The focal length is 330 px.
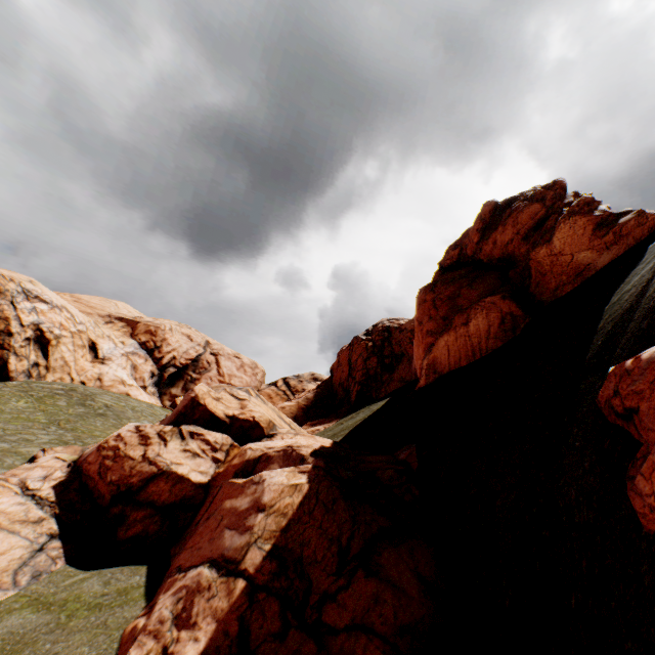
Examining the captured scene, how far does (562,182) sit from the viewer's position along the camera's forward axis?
15.8 m

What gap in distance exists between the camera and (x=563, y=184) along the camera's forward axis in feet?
51.4

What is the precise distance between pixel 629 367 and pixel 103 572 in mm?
15111

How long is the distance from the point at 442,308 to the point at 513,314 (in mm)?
3946

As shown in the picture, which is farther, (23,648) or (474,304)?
(474,304)

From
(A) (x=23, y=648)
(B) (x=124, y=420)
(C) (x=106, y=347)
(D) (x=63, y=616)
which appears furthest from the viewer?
(C) (x=106, y=347)

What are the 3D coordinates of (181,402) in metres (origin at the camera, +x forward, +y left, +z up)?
(17.30, 7.70, -3.97)

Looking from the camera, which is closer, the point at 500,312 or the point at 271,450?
the point at 271,450

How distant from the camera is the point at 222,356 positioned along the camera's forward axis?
65688 millimetres

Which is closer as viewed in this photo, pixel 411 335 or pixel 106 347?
pixel 411 335

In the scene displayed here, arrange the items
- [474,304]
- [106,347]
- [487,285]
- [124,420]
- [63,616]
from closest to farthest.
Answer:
[63,616] < [474,304] < [487,285] < [124,420] < [106,347]

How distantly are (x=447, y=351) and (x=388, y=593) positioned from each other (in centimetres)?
1234

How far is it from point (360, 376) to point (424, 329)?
17.3 metres

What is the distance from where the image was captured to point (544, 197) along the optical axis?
15570 mm

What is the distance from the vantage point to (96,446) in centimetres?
1488

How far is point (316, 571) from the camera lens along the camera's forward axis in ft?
25.3

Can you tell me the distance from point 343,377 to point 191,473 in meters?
28.5

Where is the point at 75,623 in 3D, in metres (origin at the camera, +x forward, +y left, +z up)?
(8.25, 6.36, -7.46)

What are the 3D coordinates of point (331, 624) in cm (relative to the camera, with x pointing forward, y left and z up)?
(659, -7, -599)

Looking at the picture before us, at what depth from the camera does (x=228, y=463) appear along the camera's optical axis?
14125 mm

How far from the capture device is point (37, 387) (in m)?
30.9

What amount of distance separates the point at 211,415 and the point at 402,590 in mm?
12996

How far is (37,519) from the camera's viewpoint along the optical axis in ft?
37.9
